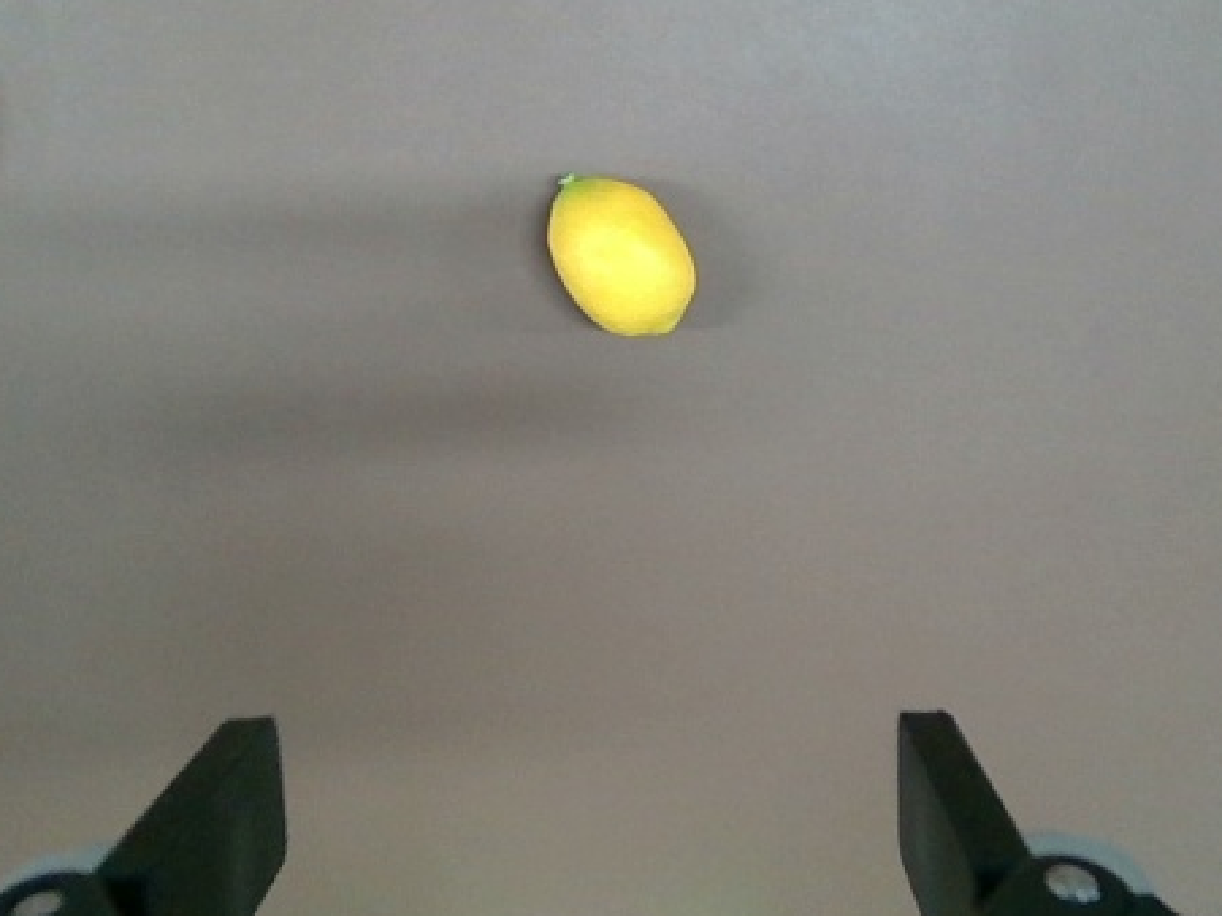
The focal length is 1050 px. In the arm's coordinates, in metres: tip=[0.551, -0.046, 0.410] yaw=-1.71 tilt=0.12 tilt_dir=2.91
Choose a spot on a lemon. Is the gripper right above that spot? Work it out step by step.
Lemon: at (621, 261)
Where the gripper would land: (640, 296)
Gap right in the image ≈ -0.008 m
Gap up in the image ≈ 0.017 m
Image right, in the arm's axes = (cos(yaw), sin(yaw)) = (cos(-1.71), sin(-1.71)) = (-0.139, -0.990)
Image up, in the arm's axes = (-sin(yaw), cos(yaw)) = (0.990, -0.139)
Move = gap right × image right + gap up × image up = -0.008 × (-0.139, -0.990) + 0.017 × (0.990, -0.139) = (0.018, 0.006) m
Target = tip + move = (0.551, -0.046) + (0.018, 0.006) = (0.569, -0.040) m
Distance to move = √(0.018² + 0.006²) = 0.019 m
Lined up (within 0.02 m)? 0.019 < 0.02, so yes
